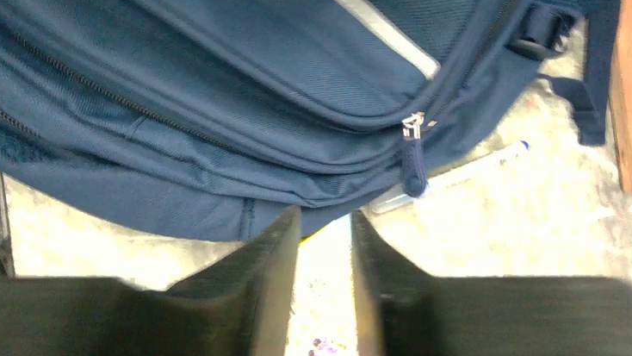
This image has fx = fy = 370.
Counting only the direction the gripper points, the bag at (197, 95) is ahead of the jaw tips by 4.9 centimetres.
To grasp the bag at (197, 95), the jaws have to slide left.
